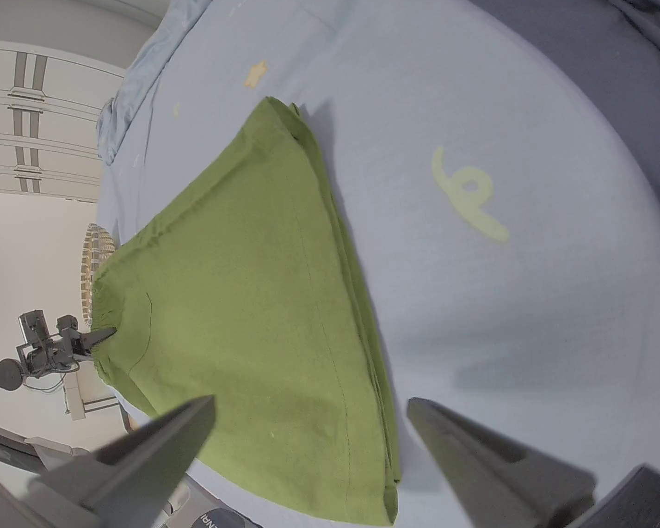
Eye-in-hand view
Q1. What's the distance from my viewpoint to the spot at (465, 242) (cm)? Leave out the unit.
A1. 10.3

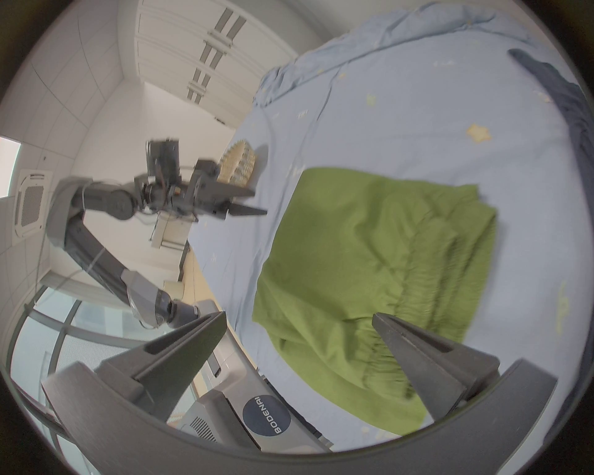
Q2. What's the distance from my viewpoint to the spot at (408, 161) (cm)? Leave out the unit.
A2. 18.1

